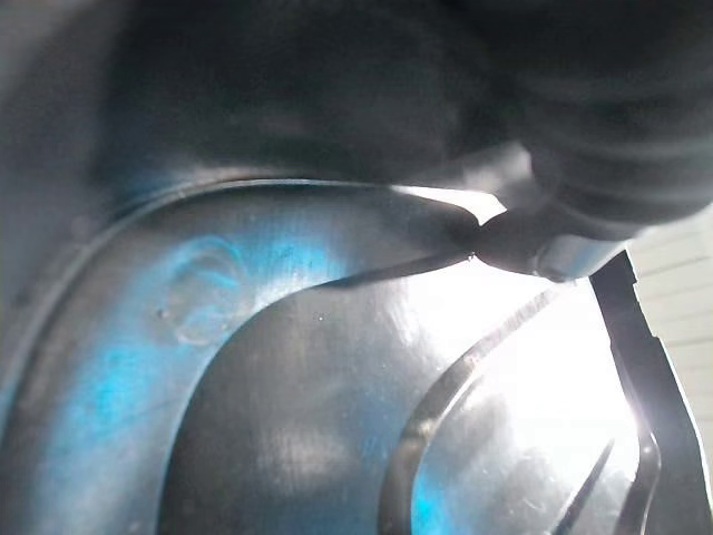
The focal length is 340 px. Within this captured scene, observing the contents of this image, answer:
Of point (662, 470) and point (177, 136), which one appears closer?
point (177, 136)

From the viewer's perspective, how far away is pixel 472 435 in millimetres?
111

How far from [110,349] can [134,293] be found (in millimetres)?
13

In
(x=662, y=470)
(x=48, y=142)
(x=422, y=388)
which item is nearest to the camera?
(x=48, y=142)

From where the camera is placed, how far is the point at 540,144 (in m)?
0.060

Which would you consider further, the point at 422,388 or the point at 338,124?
the point at 422,388

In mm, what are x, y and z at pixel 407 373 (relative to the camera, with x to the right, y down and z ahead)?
(12, 29, 101)

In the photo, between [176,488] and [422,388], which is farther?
[422,388]

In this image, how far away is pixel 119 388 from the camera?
7.3cm

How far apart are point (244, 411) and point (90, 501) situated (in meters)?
0.035

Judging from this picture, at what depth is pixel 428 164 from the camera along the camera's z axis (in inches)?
3.69

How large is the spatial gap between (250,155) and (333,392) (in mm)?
65

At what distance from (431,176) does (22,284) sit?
98 mm

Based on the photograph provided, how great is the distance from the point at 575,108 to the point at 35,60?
79 mm

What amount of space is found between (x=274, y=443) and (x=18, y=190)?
0.071 metres

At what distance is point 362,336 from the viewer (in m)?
0.098

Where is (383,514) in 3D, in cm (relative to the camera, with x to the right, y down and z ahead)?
(0.5, 6.8, 9.7)

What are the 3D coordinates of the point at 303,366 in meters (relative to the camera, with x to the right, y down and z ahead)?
(-0.017, 0.023, 0.088)

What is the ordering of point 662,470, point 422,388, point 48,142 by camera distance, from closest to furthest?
point 48,142
point 422,388
point 662,470

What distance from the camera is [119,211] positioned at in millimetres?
81

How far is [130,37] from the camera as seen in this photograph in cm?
5.1

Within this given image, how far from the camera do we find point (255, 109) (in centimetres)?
7.4

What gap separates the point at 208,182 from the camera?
0.284 feet
